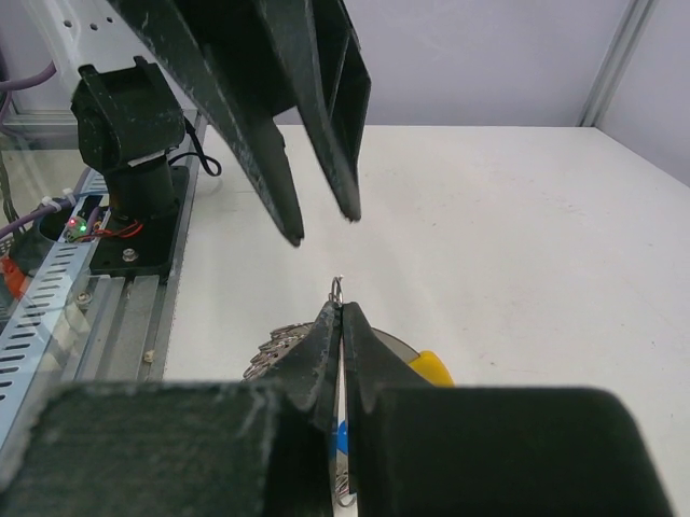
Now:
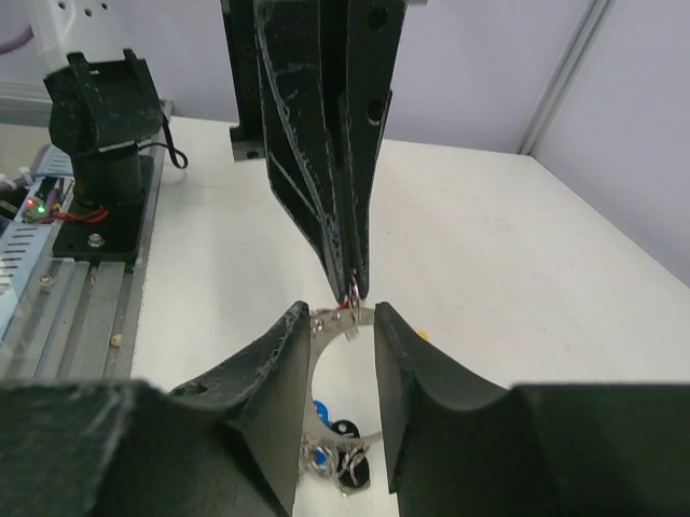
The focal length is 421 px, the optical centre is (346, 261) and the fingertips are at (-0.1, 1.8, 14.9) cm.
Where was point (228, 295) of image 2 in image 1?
[259, 303]
